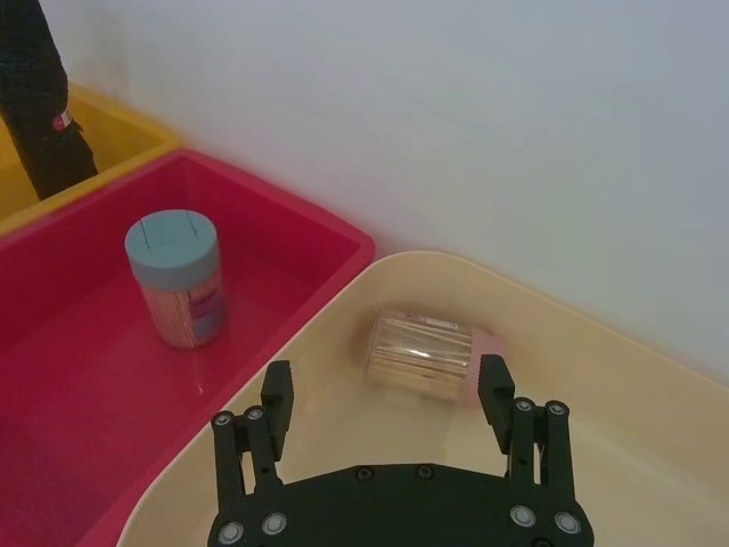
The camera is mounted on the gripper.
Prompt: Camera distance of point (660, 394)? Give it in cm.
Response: 25.0 centimetres.

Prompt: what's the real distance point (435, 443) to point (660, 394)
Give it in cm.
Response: 13.0 centimetres.

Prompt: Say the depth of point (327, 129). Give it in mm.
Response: 289 millimetres.

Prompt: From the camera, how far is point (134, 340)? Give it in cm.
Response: 29.0 centimetres.

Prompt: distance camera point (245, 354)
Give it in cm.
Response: 29.3 centimetres.

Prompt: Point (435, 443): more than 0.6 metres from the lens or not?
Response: No.

